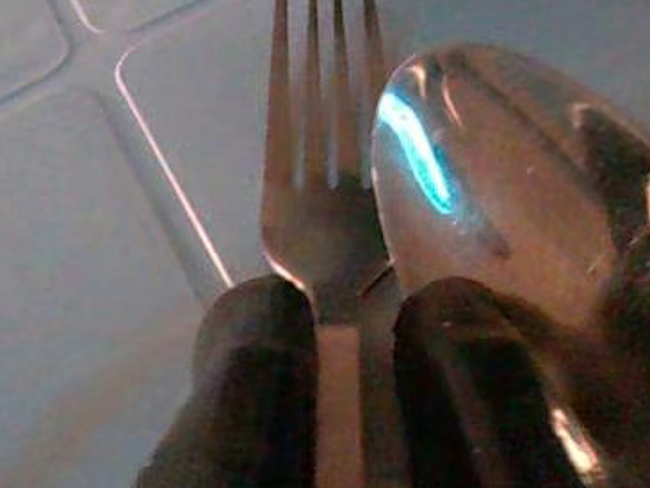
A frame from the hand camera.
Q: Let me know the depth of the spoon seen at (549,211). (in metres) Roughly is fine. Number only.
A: 0.10
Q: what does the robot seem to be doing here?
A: handling cutlery
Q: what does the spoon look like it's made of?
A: it looks like it's made of shiny metal.
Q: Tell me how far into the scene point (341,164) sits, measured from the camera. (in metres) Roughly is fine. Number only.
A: 0.13
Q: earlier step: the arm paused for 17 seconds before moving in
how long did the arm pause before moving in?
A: 17 seconds
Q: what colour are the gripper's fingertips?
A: black
